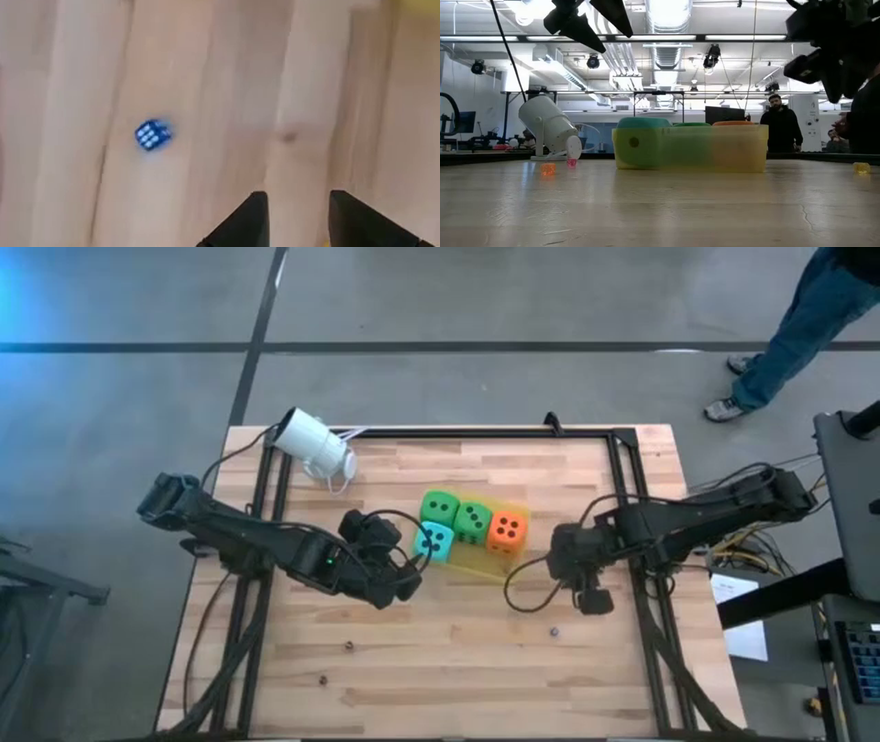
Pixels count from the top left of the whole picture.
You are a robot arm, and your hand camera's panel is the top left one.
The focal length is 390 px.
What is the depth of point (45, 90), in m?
0.223
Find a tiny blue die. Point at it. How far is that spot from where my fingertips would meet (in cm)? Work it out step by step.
Where the fingertips would meet: at (306, 216), depth ≈ 10.9 cm
Tiny blue die: at (150, 133), depth ≈ 20.3 cm
Ahead = object depth − fingertip depth = 20.3 − 10.9 = 9.4 cm
Right of the fingertips ≈ -7.2 cm
Down from the fingertips ≈ -2.7 cm
Total distance = √(ahead² + right² + down²) = √(9.4² + (-7.2)² + (-2.7)²) = 12.1 cm
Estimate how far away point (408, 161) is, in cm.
20.2
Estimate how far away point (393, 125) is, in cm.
20.2
